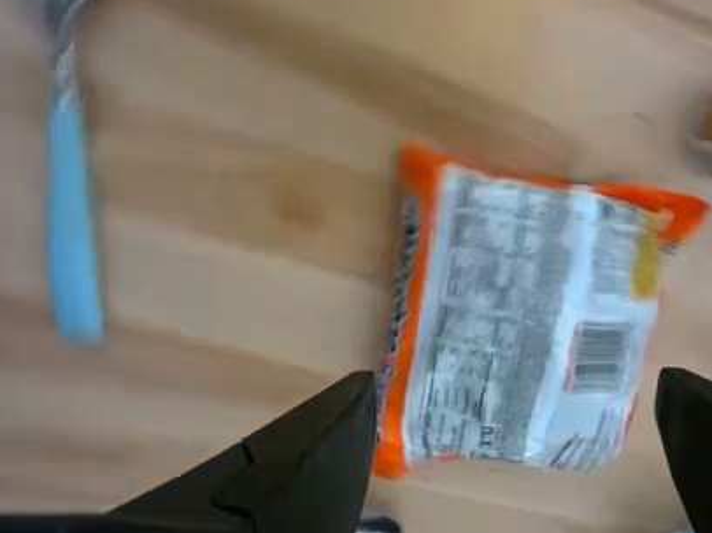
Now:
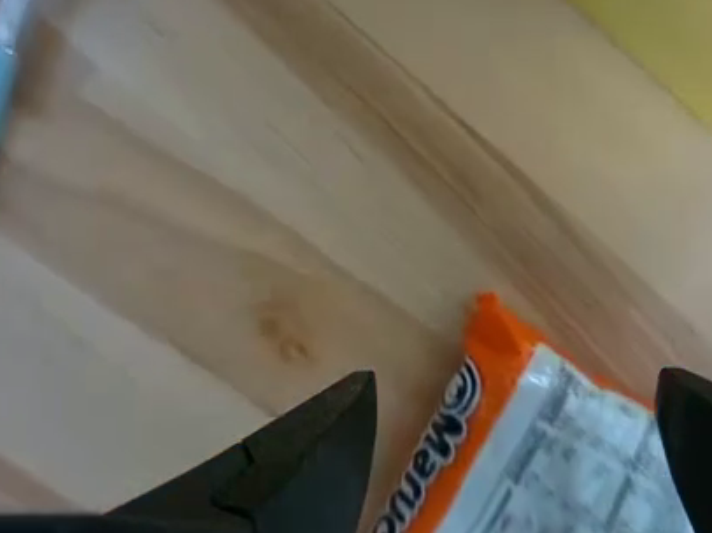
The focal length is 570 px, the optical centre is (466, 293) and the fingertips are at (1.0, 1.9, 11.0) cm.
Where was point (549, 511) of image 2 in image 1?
[480, 256]
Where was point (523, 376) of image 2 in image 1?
[442, 186]
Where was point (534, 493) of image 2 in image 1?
[468, 250]
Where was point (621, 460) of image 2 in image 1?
[513, 215]
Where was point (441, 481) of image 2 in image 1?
[416, 263]
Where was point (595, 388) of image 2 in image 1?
[490, 179]
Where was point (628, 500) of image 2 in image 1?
[528, 235]
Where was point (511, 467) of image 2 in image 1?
[451, 240]
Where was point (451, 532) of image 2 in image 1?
[432, 288]
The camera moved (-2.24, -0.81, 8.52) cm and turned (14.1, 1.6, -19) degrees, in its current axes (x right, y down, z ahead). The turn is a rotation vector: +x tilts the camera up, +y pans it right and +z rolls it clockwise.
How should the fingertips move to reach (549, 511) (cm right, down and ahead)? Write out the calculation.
Match in image 1: (480, 256)
Lens distortion: small
Corrected for the turn = (480, 256) rotated by (-14.1, -1.6, 19) degrees = (452, 399)
Parallax in y = 399 - 511 = -112 px
Pixels from centre = 399 - 293 = 106 px
Depth = (focal length * move down - pixels from centre * move ahead) / parallax = (570 * (-0.81) - 106 * 8.52) / (-112) = (-461.7 - 903.12) / (-112) = -1364.82 / (-112) = 12.2 cm
Right of the camera = (x - centre x) * depth / focal length = (549 - 466) * 12.2 / 570 = 1.8 cm
Down from the camera = (y - centre y) * depth / focal length = (511 - 293) * 12.2 / 570 = 4.7 cm
Offset = (right, down, depth) - fingertips = (1.8, 4.7, 12.2) - (1.0, 1.9, 11.0) = (0.8, 2.8, 1.2) cm
Would closing now pinch that exact spot? no
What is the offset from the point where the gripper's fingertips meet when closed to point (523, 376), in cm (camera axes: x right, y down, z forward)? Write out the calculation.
Match in image 1: (442, 186)
Lens distortion: small
Corrected for the turn = (442, 186) rotated by (-14.1, -1.6, 19) degrees = (439, 320)
Parallax in x = 439 - 523 = -84 px
Pixels from centre = 439 - 466 = -27 px
Depth = (focal length * move right - pixels from centre * move ahead) / parallax = (570 * (-2.24) - (-27) * 8.52) / (-84) = (-1276.8 - (-230.04)) / (-84) = -1046.76 / (-84) = 12.5 cm
Right of the camera = (x - centre x) * depth / focal length = (523 - 466) * 12.5 / 570 = 1.2 cm
Down from the camera = (y - centre y) * depth / focal length = (376 - 293) * 12.5 / 570 = 1.8 cm
Offset = (right, down, depth) - fingertips = (1.2, 1.8, 12.5) - (1.0, 1.9, 11.0) = (0.2, -0.1, 1.5) cm
Would closing now pinch that exact spot? maybe
